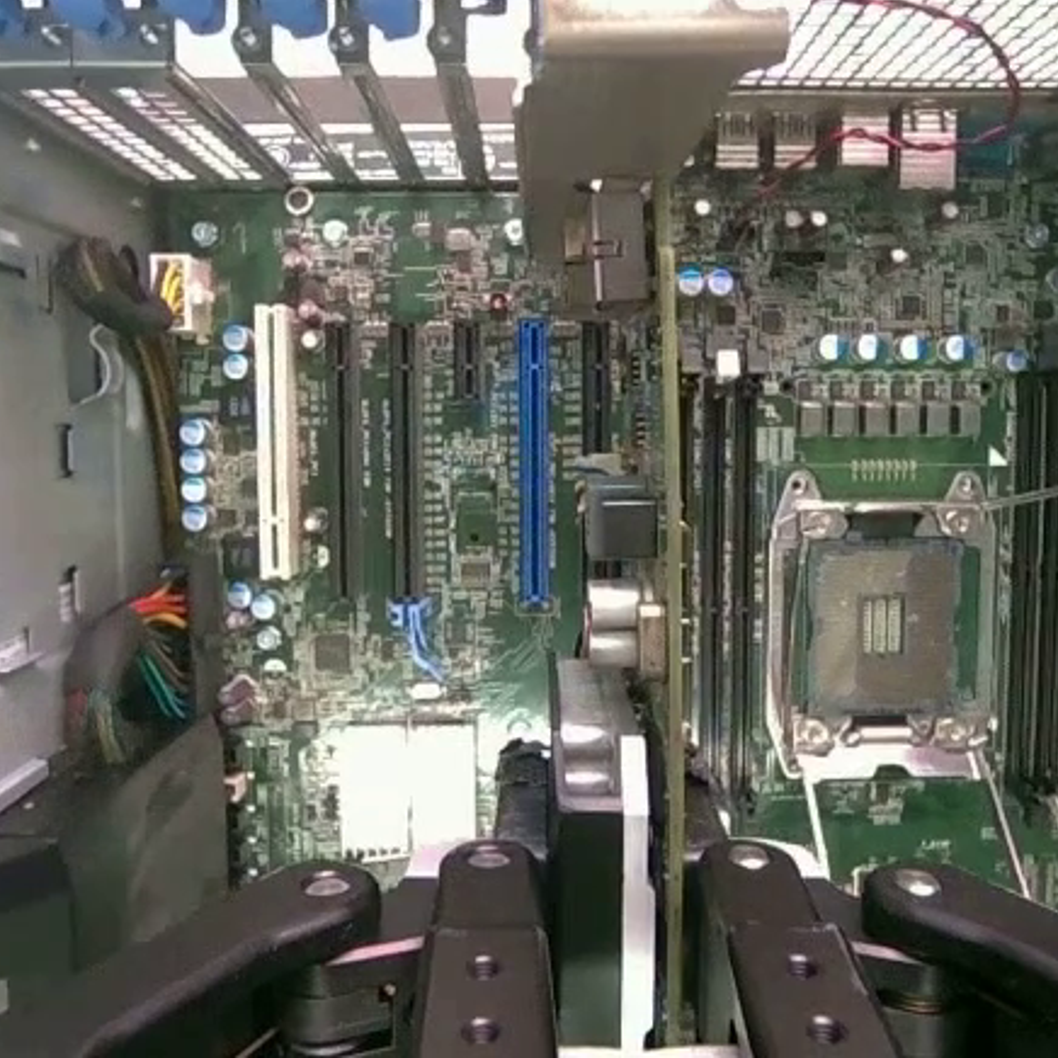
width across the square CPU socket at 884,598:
49 mm
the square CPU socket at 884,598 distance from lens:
316 mm
